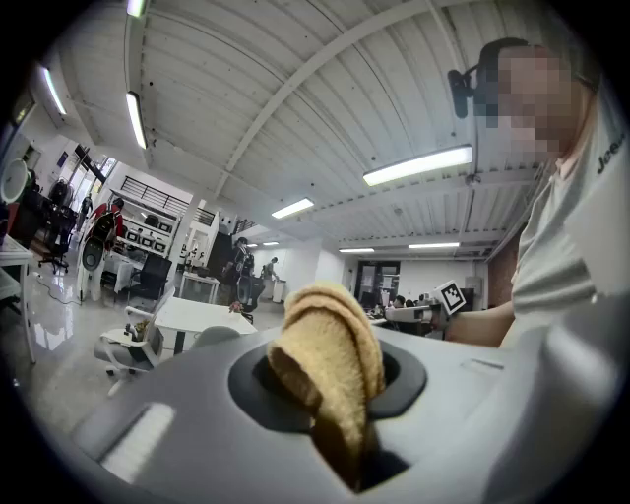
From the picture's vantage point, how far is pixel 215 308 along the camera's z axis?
119.6 centimetres

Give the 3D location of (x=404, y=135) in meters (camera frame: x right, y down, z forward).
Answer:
(0.968, -1.295, 1.278)

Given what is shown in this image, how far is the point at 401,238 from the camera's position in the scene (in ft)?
12.443

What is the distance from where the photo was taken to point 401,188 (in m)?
2.102

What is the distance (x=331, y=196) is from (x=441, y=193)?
1896mm

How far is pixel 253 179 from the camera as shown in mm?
2659

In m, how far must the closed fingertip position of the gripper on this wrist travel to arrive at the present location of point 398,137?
2.034

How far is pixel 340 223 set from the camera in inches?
152.39

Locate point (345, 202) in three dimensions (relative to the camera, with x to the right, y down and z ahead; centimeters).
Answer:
(54.0, -96.1, 286.1)

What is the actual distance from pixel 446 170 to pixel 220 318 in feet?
10.034

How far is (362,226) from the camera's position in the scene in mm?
3744

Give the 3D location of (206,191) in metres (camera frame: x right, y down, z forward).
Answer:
(-2.879, -1.516, 3.138)

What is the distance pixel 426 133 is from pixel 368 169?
0.923 meters

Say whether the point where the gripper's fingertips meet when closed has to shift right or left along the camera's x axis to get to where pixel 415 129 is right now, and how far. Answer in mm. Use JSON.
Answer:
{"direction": "right", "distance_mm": 1050}

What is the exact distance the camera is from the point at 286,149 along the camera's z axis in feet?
6.065

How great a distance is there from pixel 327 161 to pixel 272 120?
3.067ft

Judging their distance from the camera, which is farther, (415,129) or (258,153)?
(258,153)

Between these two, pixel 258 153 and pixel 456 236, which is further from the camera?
pixel 456 236

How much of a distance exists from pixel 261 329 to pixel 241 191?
3.154 metres

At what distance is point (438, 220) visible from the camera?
2.627 metres

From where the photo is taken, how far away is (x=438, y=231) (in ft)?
9.941

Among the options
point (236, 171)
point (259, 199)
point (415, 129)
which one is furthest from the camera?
point (259, 199)

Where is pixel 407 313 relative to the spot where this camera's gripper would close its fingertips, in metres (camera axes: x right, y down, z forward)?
(0.183, 0.083, 0.167)

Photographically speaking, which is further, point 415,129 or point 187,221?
point 187,221

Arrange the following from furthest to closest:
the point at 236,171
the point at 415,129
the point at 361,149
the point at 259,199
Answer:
the point at 259,199 > the point at 236,171 > the point at 361,149 > the point at 415,129

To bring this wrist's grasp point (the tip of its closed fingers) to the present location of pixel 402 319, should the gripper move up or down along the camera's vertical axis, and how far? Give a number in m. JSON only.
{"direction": "down", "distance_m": 0.095}

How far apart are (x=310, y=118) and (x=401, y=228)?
3.110 m
